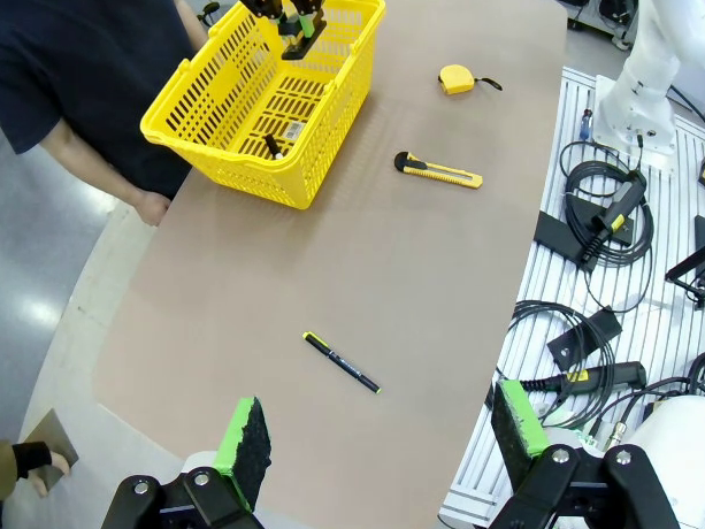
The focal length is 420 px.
the spot at <205, 258> or the spot at <69, 278> nearer camera ... The spot at <205, 258>.
the spot at <16, 464> or the spot at <439, 278> nearer camera ... The spot at <439, 278>.
the spot at <354, 338> or the spot at <588, 238> nearer camera ... The spot at <354, 338>.
lens-to-spot at <442, 346> distance ... 0.563 m.
dist the spot at <439, 278> to the spot at <354, 338> ... 0.150 m.
line length the spot at <16, 464> to the spot at <205, 258> ... 1.480 m.
